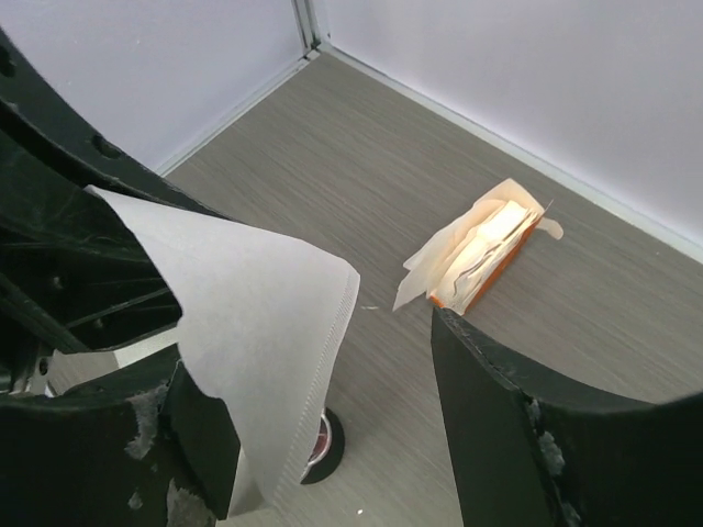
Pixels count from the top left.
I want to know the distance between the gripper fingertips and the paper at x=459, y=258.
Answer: 37.6 cm
